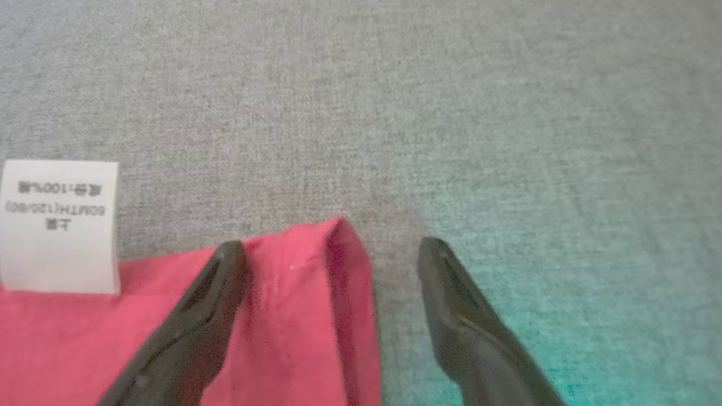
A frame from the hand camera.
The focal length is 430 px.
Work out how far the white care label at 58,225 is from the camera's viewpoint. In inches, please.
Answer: 3.6 in
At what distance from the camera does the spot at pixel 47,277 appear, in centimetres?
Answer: 9.4 cm
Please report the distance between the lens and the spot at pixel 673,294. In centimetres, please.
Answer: 9.8 cm
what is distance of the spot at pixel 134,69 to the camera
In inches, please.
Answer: 5.6 in
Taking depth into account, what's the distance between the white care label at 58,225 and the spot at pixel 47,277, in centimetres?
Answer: 1.4 cm
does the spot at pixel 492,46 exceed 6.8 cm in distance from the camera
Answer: yes
